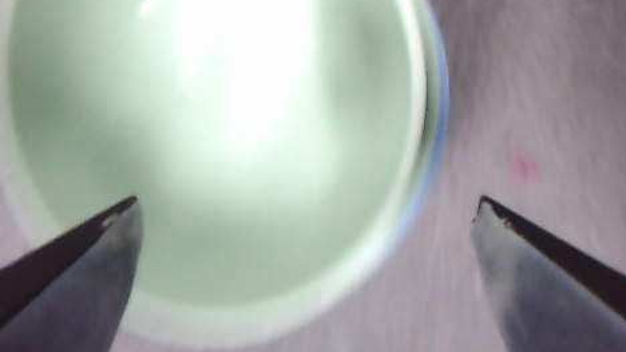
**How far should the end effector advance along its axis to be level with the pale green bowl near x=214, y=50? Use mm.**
~109 mm

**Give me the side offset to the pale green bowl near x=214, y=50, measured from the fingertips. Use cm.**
3.7 cm left

